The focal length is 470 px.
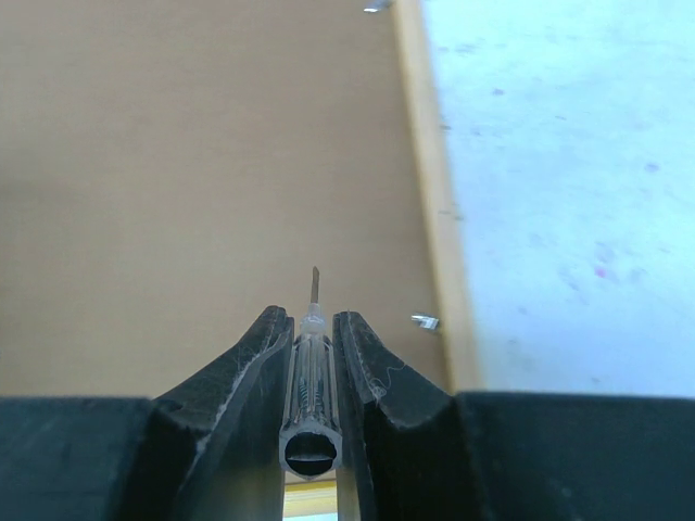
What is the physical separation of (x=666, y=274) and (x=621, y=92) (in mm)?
117

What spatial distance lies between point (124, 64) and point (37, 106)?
6.7cm

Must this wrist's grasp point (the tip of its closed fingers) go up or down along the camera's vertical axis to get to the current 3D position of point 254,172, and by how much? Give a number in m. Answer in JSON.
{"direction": "up", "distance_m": 0.076}

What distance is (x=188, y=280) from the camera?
11.79 inches

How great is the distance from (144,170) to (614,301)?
0.309m

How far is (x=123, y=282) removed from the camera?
0.983 ft

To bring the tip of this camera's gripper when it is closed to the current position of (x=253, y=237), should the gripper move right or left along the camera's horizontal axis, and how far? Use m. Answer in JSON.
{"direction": "left", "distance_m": 0.049}

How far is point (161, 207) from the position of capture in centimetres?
30.3

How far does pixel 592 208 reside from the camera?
0.301 m

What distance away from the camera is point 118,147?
1.006ft

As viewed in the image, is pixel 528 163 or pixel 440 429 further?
pixel 528 163

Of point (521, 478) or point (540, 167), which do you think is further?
point (540, 167)

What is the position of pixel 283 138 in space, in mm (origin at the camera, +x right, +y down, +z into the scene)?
(-42, -80, 306)

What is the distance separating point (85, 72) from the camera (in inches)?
12.25

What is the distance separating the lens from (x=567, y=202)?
0.989ft

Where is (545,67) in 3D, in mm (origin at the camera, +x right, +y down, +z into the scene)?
(127, -124, 309)

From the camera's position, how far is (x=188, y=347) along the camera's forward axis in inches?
11.65

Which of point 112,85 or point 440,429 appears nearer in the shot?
point 440,429

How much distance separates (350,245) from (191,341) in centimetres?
11.8

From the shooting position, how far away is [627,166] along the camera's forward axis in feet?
0.994

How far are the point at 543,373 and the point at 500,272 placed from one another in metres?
0.066

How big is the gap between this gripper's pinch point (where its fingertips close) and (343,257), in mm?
152

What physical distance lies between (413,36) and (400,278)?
0.160 m

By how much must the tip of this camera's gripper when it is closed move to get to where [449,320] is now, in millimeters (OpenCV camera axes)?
(74, 19, 147)

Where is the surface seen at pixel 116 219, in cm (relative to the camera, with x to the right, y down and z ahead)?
(-15.3, -2.7, 30.3)
